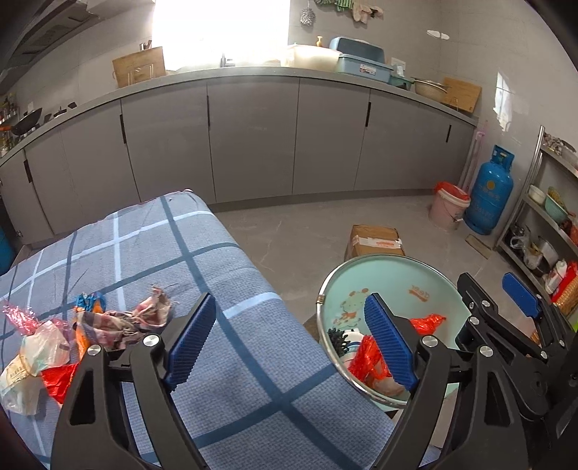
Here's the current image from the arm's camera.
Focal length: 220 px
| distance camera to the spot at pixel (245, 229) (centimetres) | 113.1 |
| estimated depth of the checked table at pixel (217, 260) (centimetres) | 27.0 |
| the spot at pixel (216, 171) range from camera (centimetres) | 103.6 |
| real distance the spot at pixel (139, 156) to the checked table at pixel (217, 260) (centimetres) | 95.3 |
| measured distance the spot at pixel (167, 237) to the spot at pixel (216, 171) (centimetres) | 82.7 |
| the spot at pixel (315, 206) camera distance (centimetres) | 132.5 |
